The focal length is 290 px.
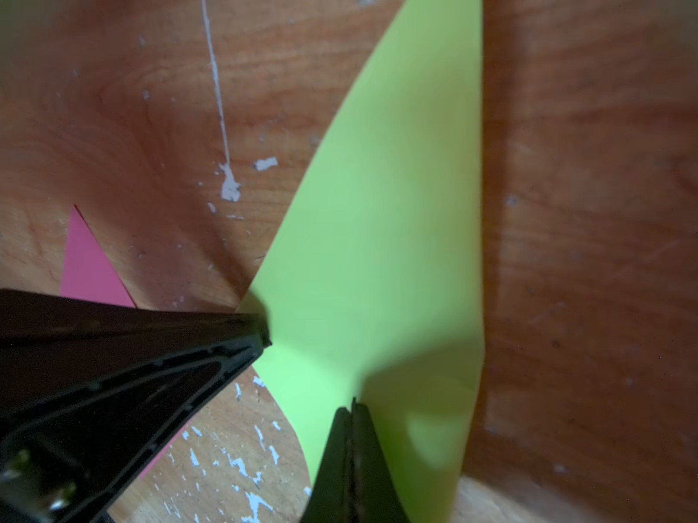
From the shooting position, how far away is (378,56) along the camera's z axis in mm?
72

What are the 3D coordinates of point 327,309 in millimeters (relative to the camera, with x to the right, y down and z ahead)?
(-7, 15, 99)

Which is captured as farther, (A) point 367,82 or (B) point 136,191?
(B) point 136,191

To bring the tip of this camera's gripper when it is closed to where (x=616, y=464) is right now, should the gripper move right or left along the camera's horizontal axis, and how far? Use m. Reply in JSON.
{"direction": "right", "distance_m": 0.060}

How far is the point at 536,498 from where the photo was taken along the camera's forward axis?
7.9 cm

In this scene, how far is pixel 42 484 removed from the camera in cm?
8.4

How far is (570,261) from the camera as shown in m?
0.063

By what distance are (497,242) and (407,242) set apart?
0.072 ft

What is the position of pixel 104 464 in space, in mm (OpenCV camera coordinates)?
(-80, 62, 98)

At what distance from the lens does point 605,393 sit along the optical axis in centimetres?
6.5

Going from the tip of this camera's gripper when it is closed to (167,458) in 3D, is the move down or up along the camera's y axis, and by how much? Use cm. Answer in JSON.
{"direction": "down", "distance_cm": 7.7}

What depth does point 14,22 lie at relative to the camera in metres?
0.174

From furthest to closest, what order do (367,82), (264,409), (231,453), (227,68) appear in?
(231,453)
(264,409)
(227,68)
(367,82)

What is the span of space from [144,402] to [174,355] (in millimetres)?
29

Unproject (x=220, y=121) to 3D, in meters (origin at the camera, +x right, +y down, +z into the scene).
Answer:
(-0.047, -0.048, 0.107)

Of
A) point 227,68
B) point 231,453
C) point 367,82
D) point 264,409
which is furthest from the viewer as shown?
point 231,453

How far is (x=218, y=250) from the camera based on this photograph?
125 mm

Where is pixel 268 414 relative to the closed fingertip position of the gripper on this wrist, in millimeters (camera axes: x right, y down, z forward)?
(-38, 15, 37)

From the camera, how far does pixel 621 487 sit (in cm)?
6.8

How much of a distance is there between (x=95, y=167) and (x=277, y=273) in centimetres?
13.9

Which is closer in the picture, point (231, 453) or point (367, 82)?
point (367, 82)

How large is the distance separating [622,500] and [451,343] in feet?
0.162

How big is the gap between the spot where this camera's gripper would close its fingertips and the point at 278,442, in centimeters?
5.6

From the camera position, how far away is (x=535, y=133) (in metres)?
0.061

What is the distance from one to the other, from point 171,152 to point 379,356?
0.117m

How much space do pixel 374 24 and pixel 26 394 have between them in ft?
0.394

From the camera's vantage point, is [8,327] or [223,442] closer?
[8,327]
